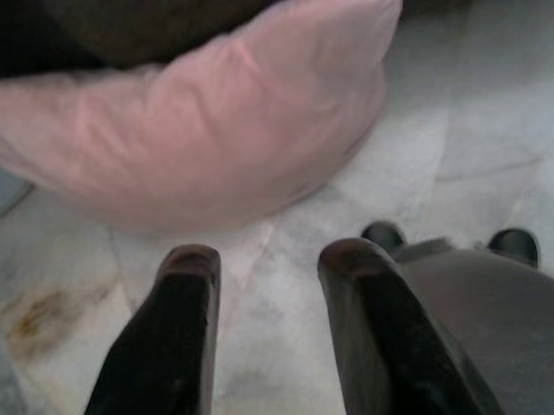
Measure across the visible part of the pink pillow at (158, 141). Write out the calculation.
True size: about 37.6 cm
Edges: (27, 179), (382, 78)
Apparent size = sqrt((382 - 27)^2 + (179 - 78)^2) = 369 px
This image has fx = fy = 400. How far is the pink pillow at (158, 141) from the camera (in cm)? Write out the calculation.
Depth = focal length * true size / apparent size = 400 * 37.6 / 369 = 40.8 cm
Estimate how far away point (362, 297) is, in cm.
7.0
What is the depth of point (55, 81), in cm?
36.0
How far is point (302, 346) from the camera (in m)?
0.646
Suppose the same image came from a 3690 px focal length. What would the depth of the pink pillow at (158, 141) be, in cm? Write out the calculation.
Depth = focal length * true size / apparent size = 3690 * 37.6 / 369 = 376.0 cm
